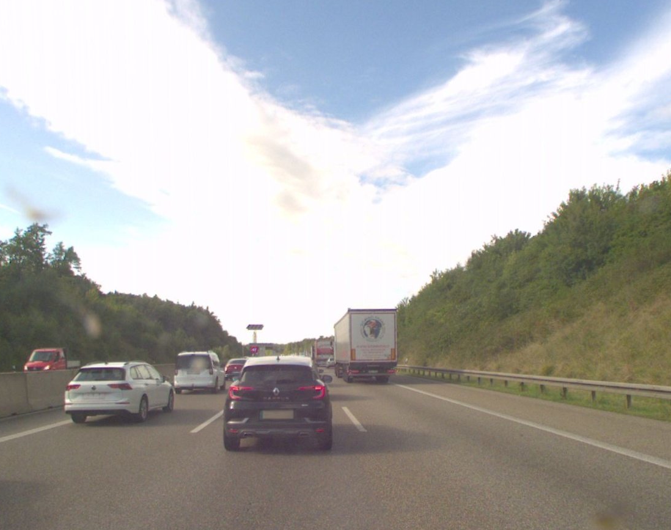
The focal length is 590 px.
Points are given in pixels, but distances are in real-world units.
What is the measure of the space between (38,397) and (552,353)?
25.5 metres

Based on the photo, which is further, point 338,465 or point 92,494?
point 338,465

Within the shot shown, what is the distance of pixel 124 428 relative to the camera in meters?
12.3

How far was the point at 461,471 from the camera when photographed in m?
7.66

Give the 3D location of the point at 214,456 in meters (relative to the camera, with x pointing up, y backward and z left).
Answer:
(-2.96, -8.79, 1.89)

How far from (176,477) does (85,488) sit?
114cm

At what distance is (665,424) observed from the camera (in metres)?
12.5

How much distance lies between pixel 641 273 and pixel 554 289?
45.7ft

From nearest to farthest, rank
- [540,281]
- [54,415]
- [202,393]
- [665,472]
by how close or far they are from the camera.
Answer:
[665,472] < [54,415] < [202,393] < [540,281]

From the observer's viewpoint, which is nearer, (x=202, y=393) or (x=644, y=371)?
(x=644, y=371)

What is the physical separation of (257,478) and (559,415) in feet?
32.0

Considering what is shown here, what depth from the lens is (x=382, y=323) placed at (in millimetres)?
31360

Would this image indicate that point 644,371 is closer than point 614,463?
No

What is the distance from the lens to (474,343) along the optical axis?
4640 cm

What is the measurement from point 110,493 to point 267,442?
129 inches

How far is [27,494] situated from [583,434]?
9452 millimetres

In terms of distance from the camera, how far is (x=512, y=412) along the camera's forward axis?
15.3 metres

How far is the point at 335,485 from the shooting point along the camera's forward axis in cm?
674

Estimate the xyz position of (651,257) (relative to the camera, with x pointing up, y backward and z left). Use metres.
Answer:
(0.15, -35.88, -18.03)

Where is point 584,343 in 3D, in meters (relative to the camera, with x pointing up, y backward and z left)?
(-4.09, -30.58, -12.46)

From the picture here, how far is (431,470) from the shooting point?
25.0ft

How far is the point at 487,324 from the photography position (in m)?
49.8

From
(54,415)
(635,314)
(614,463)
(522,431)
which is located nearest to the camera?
(614,463)
